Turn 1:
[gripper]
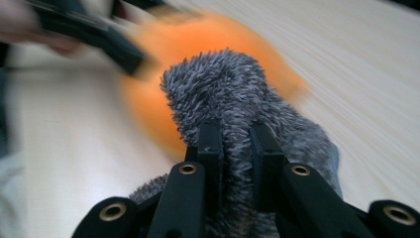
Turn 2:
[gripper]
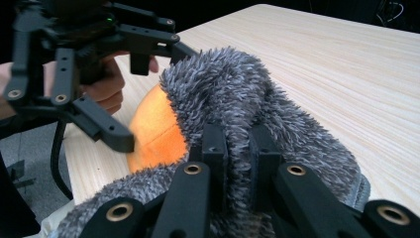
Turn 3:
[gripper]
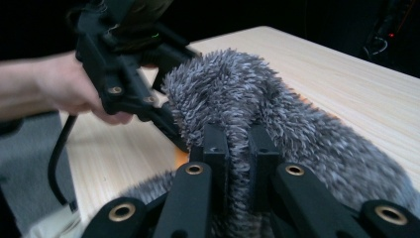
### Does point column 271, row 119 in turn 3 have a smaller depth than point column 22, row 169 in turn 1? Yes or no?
Yes

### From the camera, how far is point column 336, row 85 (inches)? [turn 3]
Approximately 15.8 in

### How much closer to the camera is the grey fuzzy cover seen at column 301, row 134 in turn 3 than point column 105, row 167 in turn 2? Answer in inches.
6.1 in

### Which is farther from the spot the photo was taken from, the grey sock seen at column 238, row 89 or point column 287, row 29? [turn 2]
Point column 287, row 29

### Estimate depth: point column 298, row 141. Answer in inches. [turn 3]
Approximately 3.9 in

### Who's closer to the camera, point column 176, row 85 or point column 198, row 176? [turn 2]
Point column 198, row 176

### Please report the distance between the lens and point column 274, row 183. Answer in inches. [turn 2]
Approximately 2.7 in

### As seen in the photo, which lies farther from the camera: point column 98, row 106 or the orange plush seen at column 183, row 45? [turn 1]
Point column 98, row 106

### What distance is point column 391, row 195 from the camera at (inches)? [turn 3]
Approximately 3.3 in

